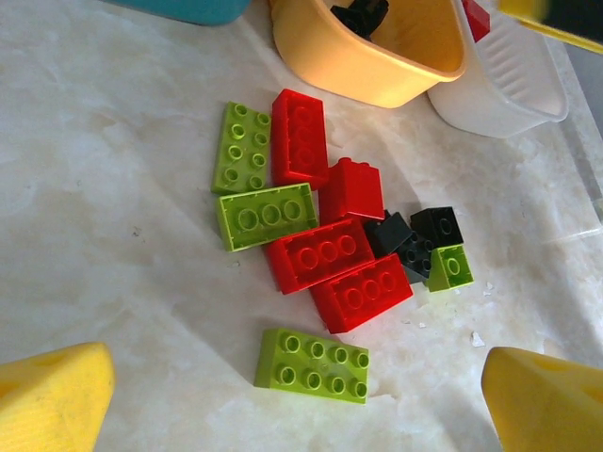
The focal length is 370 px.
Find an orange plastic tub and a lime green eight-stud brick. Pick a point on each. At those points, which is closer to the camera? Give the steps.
Orange plastic tub: at (399, 72), depth ≈ 26.8 cm
Lime green eight-stud brick: at (300, 363), depth ≈ 20.0 cm
Comparison: 20.0 < 26.8
Closer to the camera: lime green eight-stud brick
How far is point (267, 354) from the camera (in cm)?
20.2
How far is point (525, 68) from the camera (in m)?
0.428
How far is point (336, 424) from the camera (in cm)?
22.1
